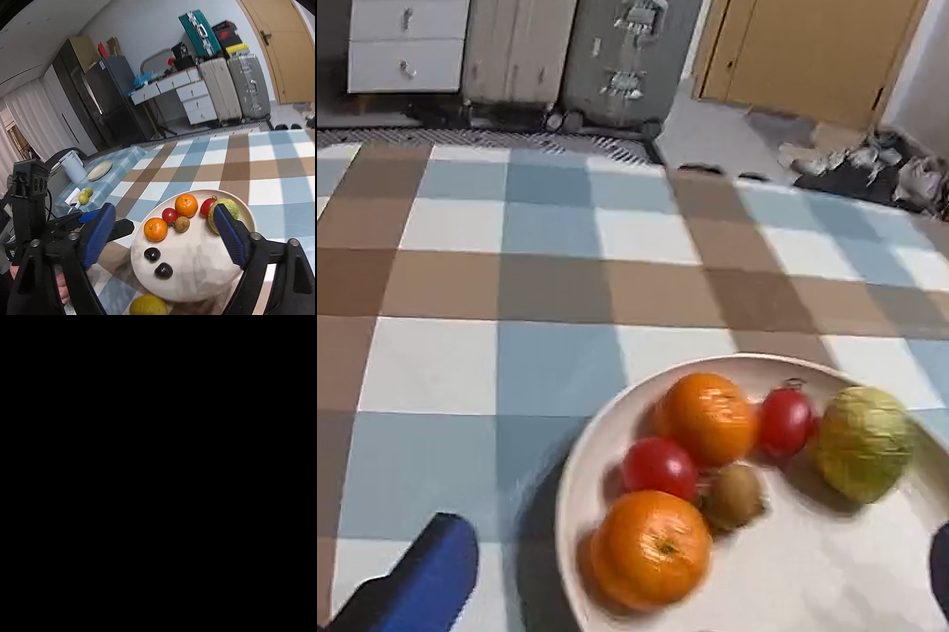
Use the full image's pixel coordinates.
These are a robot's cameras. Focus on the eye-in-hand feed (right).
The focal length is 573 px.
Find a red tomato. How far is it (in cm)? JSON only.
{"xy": [661, 468], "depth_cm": 21.2}
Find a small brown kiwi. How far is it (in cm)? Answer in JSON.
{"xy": [735, 497], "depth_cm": 21.6}
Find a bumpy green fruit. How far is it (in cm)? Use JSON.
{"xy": [864, 442], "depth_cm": 23.5}
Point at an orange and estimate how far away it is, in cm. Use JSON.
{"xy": [651, 549], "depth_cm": 17.7}
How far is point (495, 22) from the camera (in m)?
1.337
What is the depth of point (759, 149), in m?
1.972
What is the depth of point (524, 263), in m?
0.332
